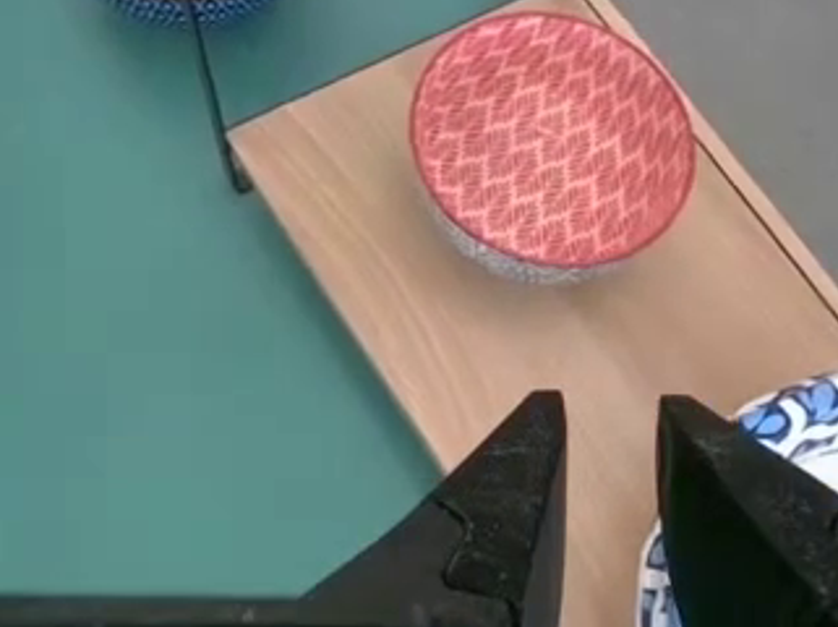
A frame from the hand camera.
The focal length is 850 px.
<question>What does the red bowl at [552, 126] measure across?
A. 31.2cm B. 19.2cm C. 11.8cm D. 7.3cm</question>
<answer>C</answer>
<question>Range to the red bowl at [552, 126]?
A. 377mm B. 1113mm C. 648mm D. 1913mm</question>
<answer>A</answer>
